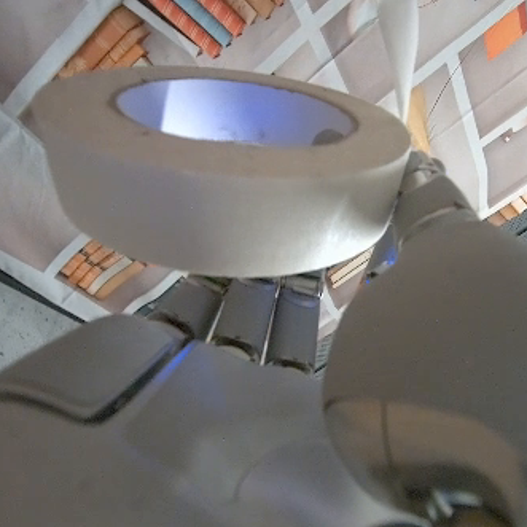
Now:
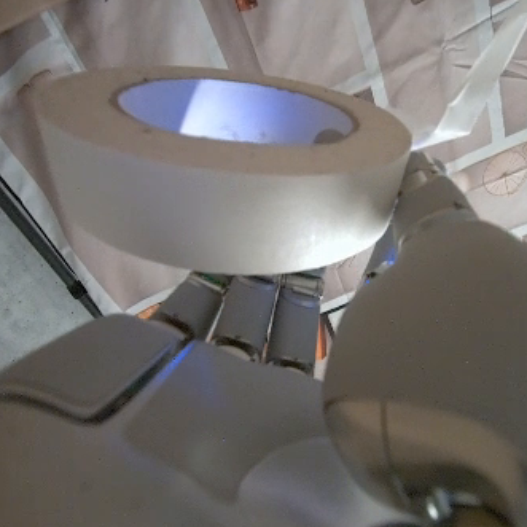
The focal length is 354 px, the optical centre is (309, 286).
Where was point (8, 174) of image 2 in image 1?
out of view
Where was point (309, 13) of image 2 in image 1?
out of view
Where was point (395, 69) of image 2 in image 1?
out of view
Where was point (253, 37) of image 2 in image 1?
out of view
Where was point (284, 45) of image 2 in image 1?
out of view
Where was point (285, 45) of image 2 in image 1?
out of view
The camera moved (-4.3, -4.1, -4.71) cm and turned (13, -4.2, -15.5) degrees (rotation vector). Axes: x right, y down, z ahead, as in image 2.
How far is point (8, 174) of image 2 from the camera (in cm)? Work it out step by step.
Match in image 1: out of view, so can't triangulate
Depth by eye ≈ 54.1 cm
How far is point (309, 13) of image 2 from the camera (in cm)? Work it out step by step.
Match in image 1: out of view, so can't triangulate
Depth by eye ≈ 45.7 cm
